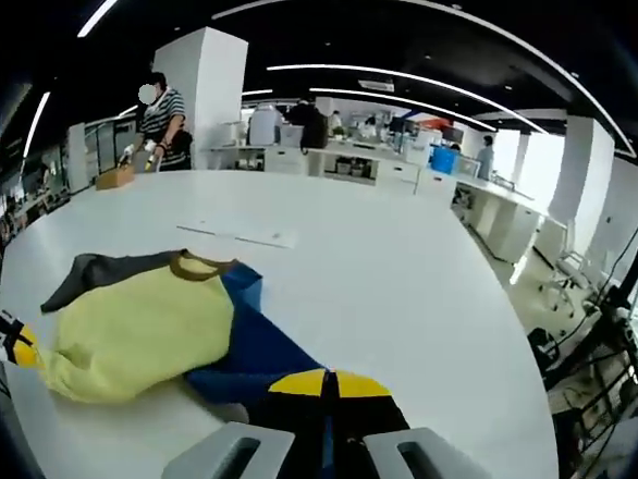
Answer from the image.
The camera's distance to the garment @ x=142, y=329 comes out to one hundred ninety-six millimetres.
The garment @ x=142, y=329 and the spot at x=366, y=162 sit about four thousand seven hundred twenty-seven millimetres from each other.
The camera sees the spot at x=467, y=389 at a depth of one hundred sixty-seven millimetres.
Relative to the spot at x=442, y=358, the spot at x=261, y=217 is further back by three hundred thirty-eight millimetres.
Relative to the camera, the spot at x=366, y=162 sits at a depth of four thousand four hundred sixty-two millimetres.
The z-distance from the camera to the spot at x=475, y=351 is two hundred seventeen millimetres.
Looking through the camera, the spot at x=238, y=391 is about one hundred fifty-six millimetres away.
